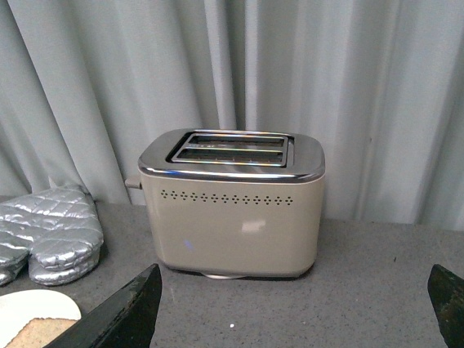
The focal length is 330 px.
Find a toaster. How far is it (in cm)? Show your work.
Pixel: (234, 196)
Opposite edges: (145, 200), (321, 207)
Size in the image = sqrt((321 - 145)^2 + (207 - 200)^2) = 176 px
Physical size: about 23.6 cm
Distance = focal length * physical size / size in the image = 330 * 23.6 / 176 = 44.3 cm
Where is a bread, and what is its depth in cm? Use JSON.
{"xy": [38, 332], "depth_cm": 40.5}
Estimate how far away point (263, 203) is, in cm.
41.1
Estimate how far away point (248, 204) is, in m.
0.413
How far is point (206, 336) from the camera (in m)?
0.405
